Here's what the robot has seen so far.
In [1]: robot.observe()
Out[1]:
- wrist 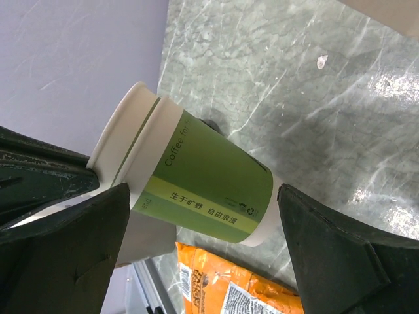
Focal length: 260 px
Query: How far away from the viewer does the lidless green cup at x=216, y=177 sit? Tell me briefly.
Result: Around 15.8 centimeters.
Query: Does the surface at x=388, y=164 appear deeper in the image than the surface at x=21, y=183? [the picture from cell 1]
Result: yep
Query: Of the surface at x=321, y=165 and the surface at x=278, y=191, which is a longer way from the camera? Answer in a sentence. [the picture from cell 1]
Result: The surface at x=321, y=165 is more distant.
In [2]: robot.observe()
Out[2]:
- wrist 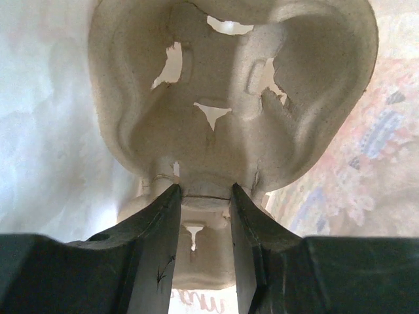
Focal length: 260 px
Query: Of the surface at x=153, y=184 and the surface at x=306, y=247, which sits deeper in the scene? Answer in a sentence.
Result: I think the surface at x=153, y=184.
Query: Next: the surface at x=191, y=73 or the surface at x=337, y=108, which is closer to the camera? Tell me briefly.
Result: the surface at x=337, y=108
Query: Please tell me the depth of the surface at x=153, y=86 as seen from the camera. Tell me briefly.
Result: Approximately 12.4 centimeters.
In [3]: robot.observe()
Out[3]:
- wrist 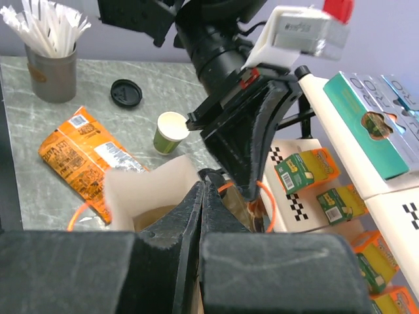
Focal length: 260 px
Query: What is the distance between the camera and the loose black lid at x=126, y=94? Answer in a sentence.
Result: It's roughly 78.3 centimeters from the lens.
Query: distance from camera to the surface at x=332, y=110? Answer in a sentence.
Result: Its depth is about 42.9 centimeters.
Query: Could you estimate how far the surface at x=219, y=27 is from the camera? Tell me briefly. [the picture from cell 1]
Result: 30.4 centimeters.
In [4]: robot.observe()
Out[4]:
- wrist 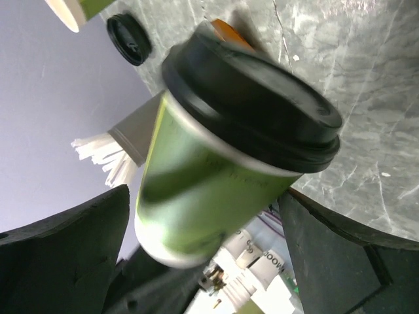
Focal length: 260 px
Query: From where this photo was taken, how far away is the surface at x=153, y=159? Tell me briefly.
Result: 11.9 centimeters or so.
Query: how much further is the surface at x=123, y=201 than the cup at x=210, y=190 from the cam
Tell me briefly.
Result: About 2.9 centimeters further away.
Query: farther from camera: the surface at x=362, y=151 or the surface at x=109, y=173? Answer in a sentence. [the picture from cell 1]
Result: The farther one is the surface at x=362, y=151.
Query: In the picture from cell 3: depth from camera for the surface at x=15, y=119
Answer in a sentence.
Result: I'd estimate 62.3 centimeters.
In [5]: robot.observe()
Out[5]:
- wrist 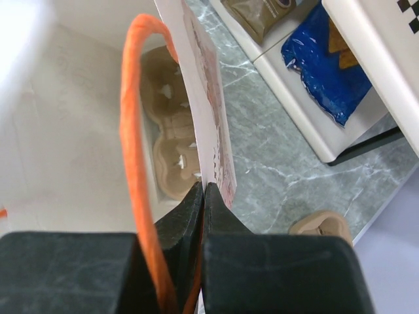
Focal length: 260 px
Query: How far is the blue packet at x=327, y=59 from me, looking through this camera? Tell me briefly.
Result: Estimated at 41.8 centimeters.
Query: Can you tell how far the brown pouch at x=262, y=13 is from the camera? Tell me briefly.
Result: About 40.1 centimeters from the camera.
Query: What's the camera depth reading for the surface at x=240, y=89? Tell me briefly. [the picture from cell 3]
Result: Somewhere near 22.1 centimeters.
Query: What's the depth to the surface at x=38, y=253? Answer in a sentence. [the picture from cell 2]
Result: The surface at x=38, y=253 sits about 3.3 centimeters away.
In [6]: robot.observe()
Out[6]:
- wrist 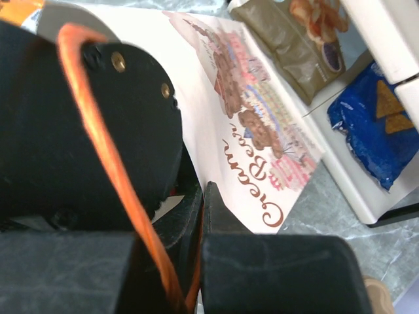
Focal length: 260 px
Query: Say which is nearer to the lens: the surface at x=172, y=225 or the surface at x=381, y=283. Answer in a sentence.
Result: The surface at x=172, y=225 is nearer.
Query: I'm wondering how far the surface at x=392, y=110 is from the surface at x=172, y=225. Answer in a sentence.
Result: It's about 48.5 centimeters.
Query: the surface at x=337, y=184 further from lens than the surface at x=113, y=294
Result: yep
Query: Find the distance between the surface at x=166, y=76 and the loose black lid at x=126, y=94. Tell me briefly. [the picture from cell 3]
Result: approx 19.6 centimeters
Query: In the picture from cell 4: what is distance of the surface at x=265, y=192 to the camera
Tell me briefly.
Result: Looks like 11.0 centimeters.
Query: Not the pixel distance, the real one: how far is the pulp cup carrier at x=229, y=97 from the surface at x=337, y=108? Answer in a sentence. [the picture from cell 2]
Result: They're about 5.4 centimeters apart.
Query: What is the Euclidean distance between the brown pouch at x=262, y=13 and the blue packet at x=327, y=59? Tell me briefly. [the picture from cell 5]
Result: Roughly 12.8 centimeters.
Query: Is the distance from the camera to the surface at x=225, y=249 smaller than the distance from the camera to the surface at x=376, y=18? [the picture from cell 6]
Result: yep
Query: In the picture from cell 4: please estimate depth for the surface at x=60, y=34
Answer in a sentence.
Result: I'd say 57.3 centimeters.
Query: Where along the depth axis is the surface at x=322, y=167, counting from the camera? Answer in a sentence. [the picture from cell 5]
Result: Its depth is about 49.6 centimeters.
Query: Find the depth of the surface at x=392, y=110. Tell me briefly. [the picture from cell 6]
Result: Close to 43.6 centimeters.
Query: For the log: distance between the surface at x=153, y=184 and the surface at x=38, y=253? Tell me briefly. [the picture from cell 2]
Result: 10.6 centimeters or so.
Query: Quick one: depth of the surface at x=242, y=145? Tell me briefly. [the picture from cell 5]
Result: About 46.4 centimeters.
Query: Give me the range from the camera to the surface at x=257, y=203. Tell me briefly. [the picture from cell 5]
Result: Roughly 47.4 centimeters from the viewpoint.
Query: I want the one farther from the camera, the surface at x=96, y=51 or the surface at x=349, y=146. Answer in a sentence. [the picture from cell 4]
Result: The surface at x=96, y=51 is further away.
